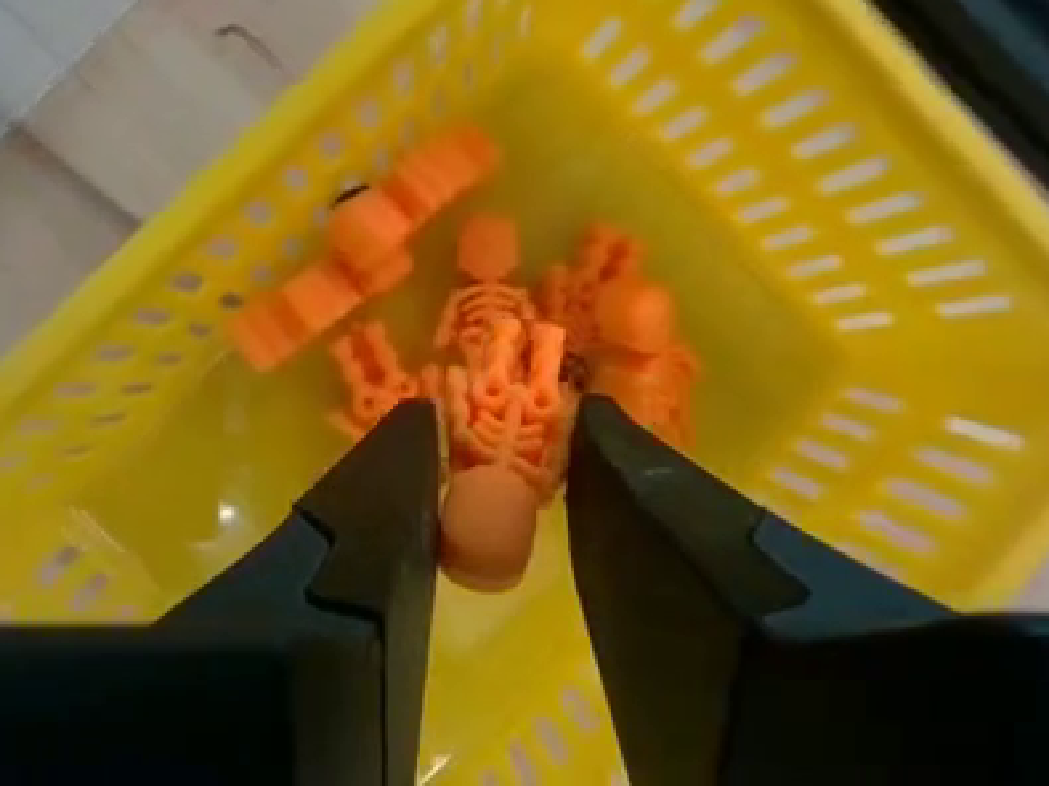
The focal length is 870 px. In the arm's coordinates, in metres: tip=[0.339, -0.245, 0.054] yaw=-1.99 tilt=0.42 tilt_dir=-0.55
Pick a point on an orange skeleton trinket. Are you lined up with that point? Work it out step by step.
Orange skeleton trinket: at (489, 447)
Where the gripper would land: (519, 452)
Error right in the image ≈ -0.005 m
Error up in the image ≈ 0.002 m
Image right, in the arm's axes = (cos(yaw), sin(yaw)) = (cos(-1.99), sin(-1.99)) = (-0.407, -0.913)
Image up, in the arm's axes = (-sin(yaw), cos(yaw)) = (0.913, -0.407)
Move = error right × image right + error up × image up = -0.005 × (-0.407, -0.913) + 0.002 × (0.913, -0.407) = (0.004, 0.004) m
Goal = tip + move = (0.339, -0.245) + (0.004, 0.004) = (0.343, -0.241) m
Distance to move = √(0.004² + 0.004²) = 0.006 m
Lined up (within 0.02 m)? 0.006 < 0.02, so yes
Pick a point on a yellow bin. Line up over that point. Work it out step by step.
Yellow bin: at (867, 256)
Where the gripper would land: (519, 452)
Error right in the image ≈ 0.064 m
Error up in the image ≈ 0.029 m
Image right, in the arm's axes = (cos(yaw), sin(yaw)) = (cos(-1.99), sin(-1.99)) = (-0.407, -0.913)
Image up, in the arm's axes = (-sin(yaw), cos(yaw)) = (0.913, -0.407)
Move = error right × image right + error up × image up = 0.064 × (-0.407, -0.913) + 0.029 × (0.913, -0.407) = (0.000, -0.070) m
Goal = tip + move = (0.339, -0.245) + (0.000, -0.070) = (0.339, -0.315) m
Distance to move = √(0.000² + (-0.070)²) = 0.070 m
Lined up to begin with (within 0.02 m)? 0.070 ≥ 0.02, so no
